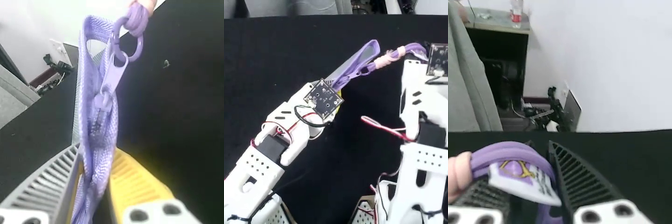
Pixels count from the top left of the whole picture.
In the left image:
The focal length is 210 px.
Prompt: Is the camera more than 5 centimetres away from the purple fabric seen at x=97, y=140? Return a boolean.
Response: True

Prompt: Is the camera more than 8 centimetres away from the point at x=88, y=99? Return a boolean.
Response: True

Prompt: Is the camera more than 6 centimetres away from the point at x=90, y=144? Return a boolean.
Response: True

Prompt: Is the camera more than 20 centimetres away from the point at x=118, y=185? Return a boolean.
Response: False

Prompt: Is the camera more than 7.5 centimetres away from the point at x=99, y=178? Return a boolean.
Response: True

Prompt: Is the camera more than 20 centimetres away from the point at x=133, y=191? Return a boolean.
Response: False

